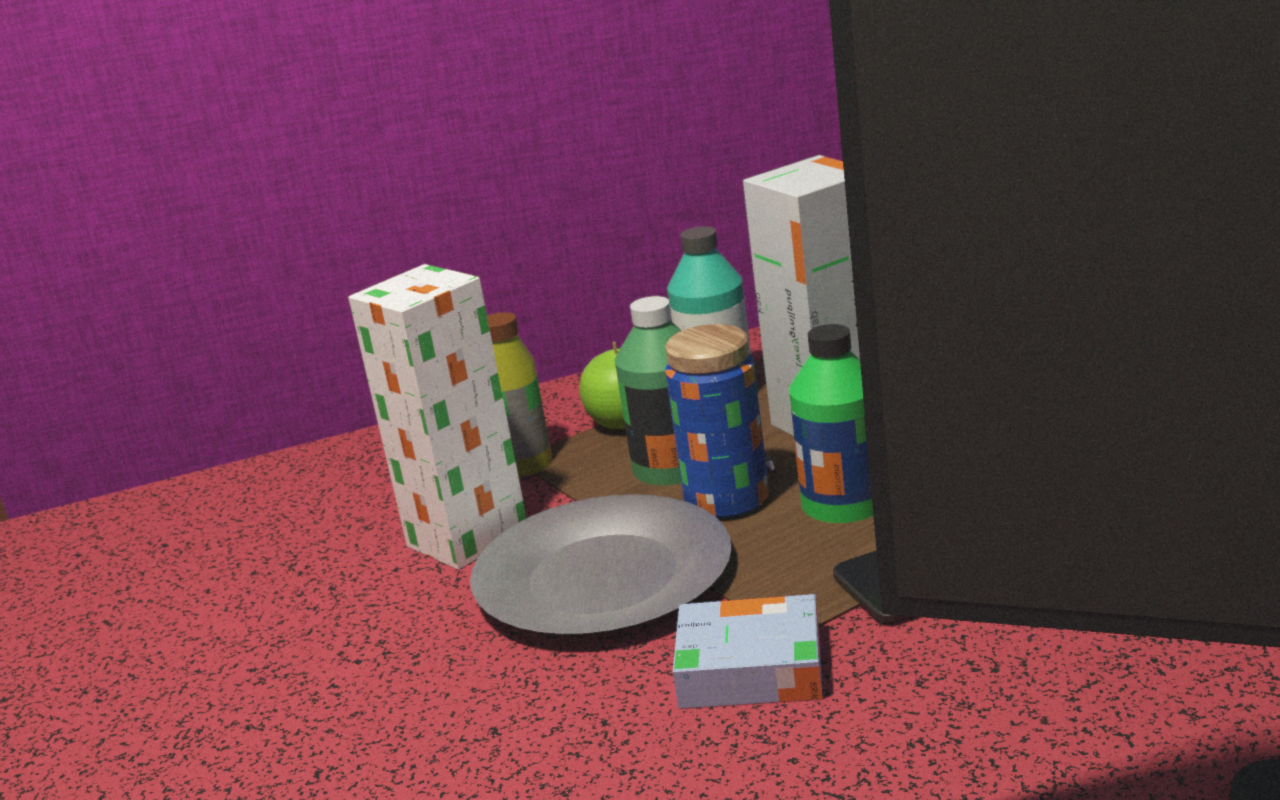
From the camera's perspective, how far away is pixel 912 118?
633 mm

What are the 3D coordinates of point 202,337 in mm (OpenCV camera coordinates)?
(-431, -62, 1499)

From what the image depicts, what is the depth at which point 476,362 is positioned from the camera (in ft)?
3.594

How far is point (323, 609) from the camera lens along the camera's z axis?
1101 mm

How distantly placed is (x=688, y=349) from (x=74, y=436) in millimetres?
720

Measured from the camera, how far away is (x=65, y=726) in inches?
39.78

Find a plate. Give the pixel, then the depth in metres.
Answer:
(600, 564), 1.091 metres

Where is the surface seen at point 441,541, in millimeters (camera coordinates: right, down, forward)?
(-147, 105, 1126)

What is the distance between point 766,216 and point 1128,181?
1.853 feet

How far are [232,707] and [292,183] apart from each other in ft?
2.057

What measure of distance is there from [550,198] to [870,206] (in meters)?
0.928

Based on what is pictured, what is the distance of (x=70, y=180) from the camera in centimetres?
140.8

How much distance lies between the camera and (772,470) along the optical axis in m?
1.183

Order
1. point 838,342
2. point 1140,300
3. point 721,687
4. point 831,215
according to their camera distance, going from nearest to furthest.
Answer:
point 1140,300, point 721,687, point 838,342, point 831,215

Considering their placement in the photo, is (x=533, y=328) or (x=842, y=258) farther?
(x=533, y=328)

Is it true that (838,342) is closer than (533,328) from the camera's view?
Yes

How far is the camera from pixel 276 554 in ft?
3.894

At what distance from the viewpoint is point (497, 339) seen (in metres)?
1.203
